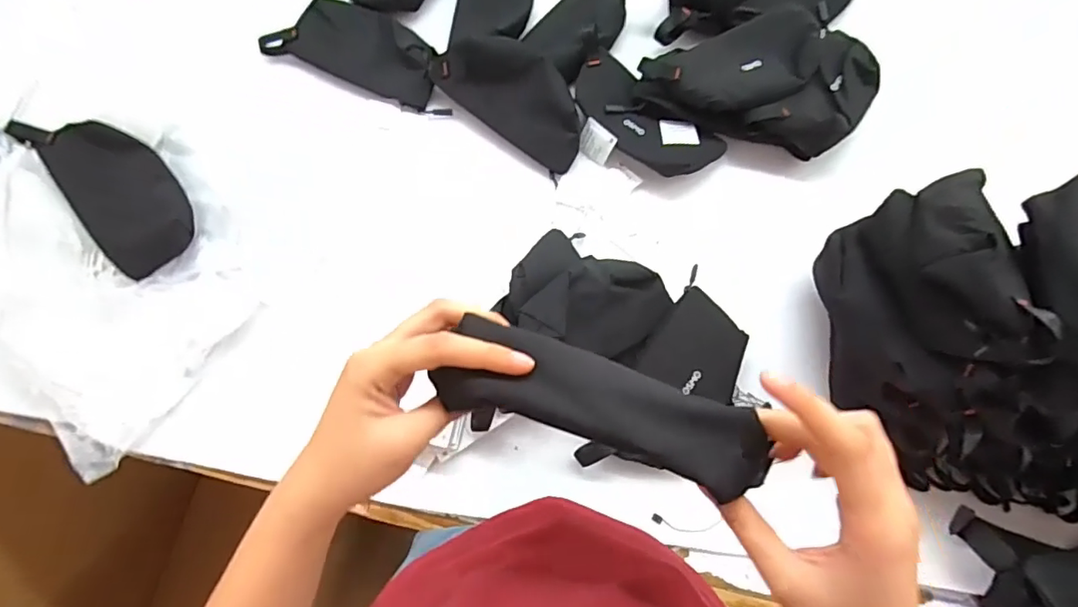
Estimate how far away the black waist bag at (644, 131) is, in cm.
62.3
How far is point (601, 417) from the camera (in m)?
0.260
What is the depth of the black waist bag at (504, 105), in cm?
63.4
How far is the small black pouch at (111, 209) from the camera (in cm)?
58.3
